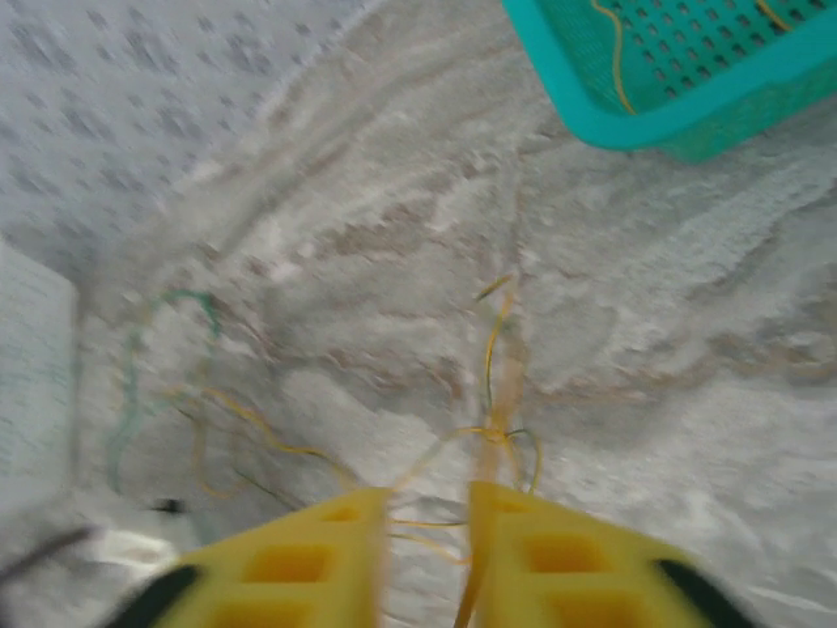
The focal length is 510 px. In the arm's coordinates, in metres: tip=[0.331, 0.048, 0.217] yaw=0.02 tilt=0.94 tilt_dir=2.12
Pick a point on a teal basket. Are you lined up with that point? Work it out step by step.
Teal basket: at (739, 92)
Where the gripper would land if lowered vertically: (659, 492)
Offset right in the picture ≈ 0.067 m
Offset up in the picture ≈ 0.127 m
Picture right, in the arm's axes = (cos(yaw), sin(yaw)) = (cos(0.02), sin(0.02)) = (1.000, 0.020)
Picture up, in the arm's axes = (-sin(yaw), cos(yaw)) = (-0.020, 1.000)
Move = offset right × picture right + offset up × picture up = 0.067 × (1.000, 0.020) + 0.127 × (-0.020, 1.000) = (0.064, 0.128) m
Goal = tip + move = (0.331, 0.048) + (0.064, 0.128) = (0.395, 0.176) m
Length of the move = √(0.064² + 0.128²) = 0.143 m
Lined up (within 0.02 m)? 0.143 ≥ 0.02, so no
